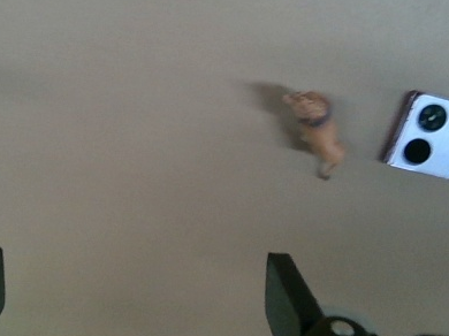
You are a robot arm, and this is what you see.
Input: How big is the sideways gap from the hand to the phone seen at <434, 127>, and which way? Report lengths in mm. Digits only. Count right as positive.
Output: 302
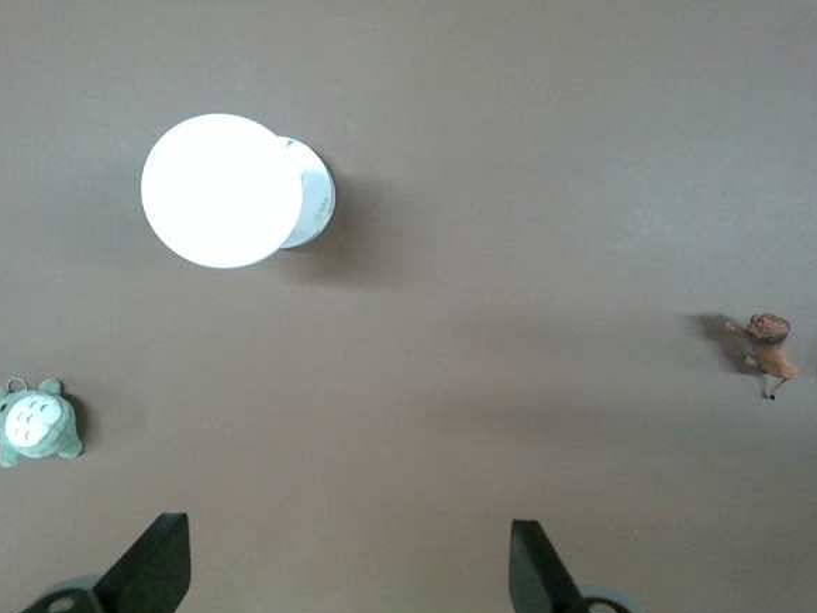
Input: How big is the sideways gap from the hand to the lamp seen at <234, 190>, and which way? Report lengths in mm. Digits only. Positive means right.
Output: -101
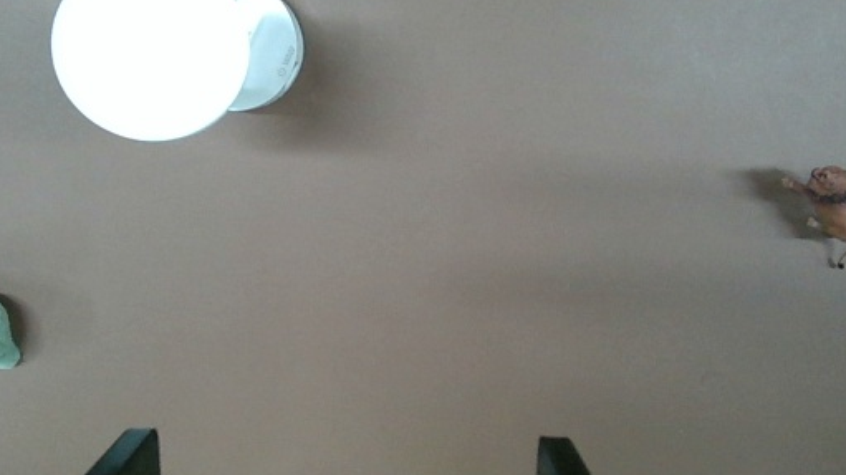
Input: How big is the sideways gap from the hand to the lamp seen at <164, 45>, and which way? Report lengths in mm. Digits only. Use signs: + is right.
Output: -127
